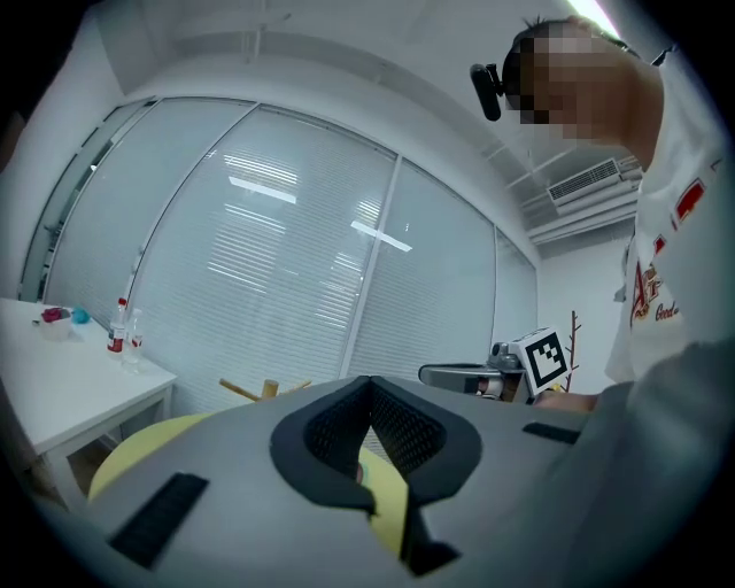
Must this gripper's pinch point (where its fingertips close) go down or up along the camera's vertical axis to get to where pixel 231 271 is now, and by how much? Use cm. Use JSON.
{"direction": "up", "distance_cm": 14.3}

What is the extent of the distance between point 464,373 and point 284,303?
2.274ft

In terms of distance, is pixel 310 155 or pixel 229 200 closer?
pixel 229 200

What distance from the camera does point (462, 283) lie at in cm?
108.7

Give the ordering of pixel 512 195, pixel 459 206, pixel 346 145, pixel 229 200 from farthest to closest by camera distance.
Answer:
pixel 512 195, pixel 459 206, pixel 346 145, pixel 229 200

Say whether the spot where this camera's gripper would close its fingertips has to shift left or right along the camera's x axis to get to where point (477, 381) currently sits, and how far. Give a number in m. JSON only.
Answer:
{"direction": "right", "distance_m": 0.132}

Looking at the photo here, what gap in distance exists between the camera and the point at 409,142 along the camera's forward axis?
1129 millimetres

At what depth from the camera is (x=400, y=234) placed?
3.123 feet

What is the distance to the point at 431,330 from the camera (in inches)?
37.05

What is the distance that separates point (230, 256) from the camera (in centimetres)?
62.6

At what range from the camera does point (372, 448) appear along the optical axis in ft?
2.416

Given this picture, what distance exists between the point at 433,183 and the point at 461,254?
1.921 feet

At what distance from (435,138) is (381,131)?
66.1cm

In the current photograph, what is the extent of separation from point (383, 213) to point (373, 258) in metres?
0.295

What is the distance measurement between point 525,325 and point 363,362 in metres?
1.792

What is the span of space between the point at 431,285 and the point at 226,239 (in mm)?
1075

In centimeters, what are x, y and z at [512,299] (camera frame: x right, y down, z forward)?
(137.4, 6.2, 135.3)

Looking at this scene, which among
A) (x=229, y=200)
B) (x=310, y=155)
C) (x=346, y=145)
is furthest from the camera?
(x=346, y=145)

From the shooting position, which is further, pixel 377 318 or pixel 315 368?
pixel 377 318

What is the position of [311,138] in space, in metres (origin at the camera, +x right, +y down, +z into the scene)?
(-0.342, -0.957, 0.836)

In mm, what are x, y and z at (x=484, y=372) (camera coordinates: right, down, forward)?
(149, 102, 185)

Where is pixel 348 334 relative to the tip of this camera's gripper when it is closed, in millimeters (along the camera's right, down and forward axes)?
(-92, 139, 665)

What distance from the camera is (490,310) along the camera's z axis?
1.180 meters

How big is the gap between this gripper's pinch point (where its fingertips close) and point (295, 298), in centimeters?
68.3

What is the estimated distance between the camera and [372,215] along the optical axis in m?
0.911

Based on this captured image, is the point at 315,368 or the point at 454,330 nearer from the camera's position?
the point at 315,368

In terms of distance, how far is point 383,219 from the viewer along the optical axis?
0.917 m
